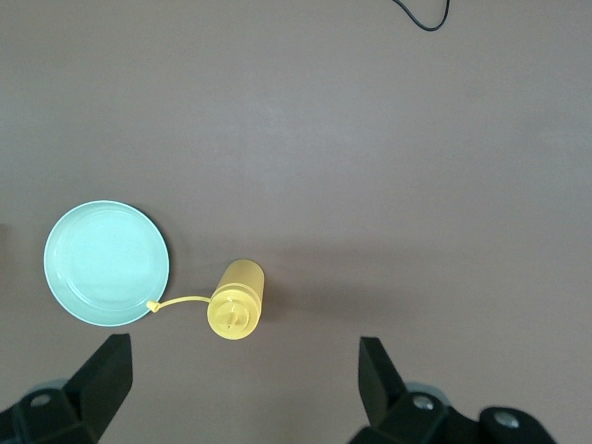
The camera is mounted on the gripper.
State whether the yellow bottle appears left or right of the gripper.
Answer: Left
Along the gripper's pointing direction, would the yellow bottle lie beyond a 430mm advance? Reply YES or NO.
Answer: NO
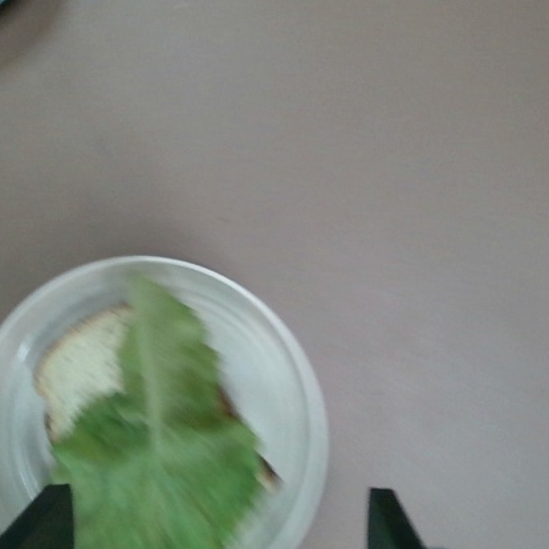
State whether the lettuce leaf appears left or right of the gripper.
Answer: Left
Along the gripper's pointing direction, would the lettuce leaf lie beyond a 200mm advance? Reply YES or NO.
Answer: NO
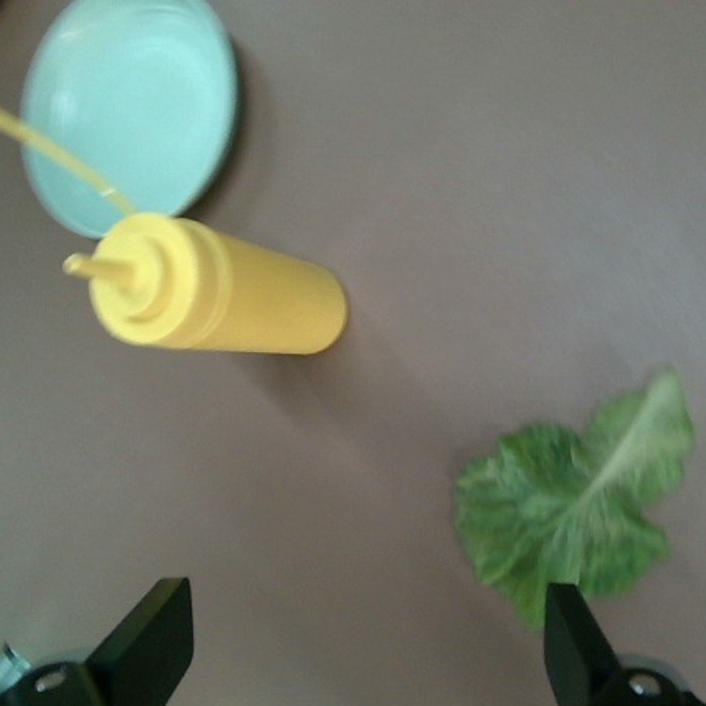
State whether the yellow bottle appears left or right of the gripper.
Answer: Left
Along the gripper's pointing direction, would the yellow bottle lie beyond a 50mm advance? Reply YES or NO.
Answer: YES
